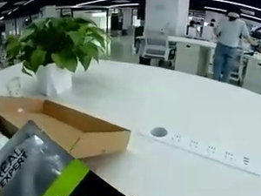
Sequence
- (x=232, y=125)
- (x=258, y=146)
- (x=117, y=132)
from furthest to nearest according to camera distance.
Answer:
(x=232, y=125) → (x=258, y=146) → (x=117, y=132)

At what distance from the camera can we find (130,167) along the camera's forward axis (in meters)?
0.319

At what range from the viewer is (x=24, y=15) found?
5.247 metres

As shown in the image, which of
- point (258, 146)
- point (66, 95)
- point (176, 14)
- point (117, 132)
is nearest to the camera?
point (117, 132)

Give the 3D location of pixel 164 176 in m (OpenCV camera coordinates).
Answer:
(0.060, 0.136, 0.296)

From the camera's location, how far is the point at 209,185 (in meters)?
0.270

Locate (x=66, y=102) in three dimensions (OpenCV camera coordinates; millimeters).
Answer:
(-216, 8, 600)

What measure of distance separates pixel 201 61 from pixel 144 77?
254.3cm

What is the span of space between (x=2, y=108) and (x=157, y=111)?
0.426 m

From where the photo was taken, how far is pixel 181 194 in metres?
0.257

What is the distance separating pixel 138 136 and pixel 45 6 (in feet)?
23.070

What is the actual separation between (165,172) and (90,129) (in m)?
0.190

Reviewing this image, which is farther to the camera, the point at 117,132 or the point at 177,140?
the point at 177,140

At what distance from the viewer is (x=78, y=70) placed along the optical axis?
98.1 cm

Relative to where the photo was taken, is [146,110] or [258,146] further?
[146,110]

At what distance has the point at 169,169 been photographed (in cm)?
31.3

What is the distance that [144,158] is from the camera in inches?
13.54

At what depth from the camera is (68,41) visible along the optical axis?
1.934 feet

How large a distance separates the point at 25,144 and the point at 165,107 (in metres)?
0.455

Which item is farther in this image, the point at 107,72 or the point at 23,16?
the point at 23,16

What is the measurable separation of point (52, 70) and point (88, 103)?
0.634 feet

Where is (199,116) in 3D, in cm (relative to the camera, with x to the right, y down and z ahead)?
(19.7, 5.0, 49.9)

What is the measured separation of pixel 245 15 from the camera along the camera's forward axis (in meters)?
4.888
